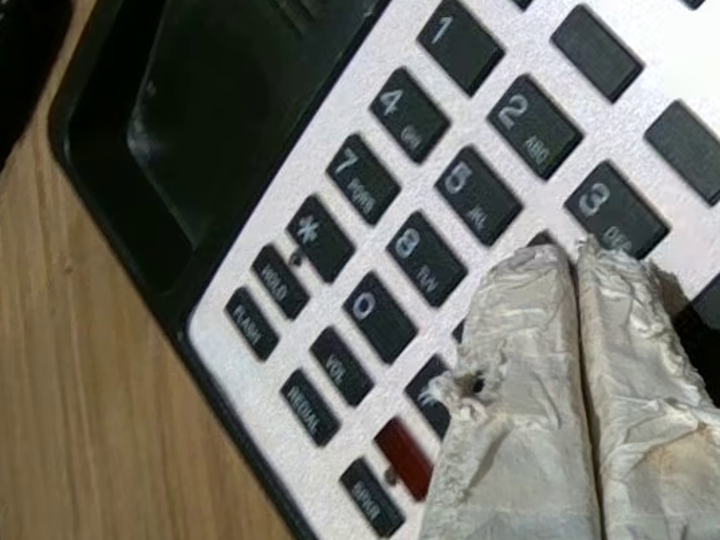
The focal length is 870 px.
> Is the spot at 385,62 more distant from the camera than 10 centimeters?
yes
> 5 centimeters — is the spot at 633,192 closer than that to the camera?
no
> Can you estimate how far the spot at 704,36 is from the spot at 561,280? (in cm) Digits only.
4.3
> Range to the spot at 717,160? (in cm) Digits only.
11.7
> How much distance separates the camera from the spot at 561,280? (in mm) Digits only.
107
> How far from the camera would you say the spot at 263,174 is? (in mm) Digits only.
178
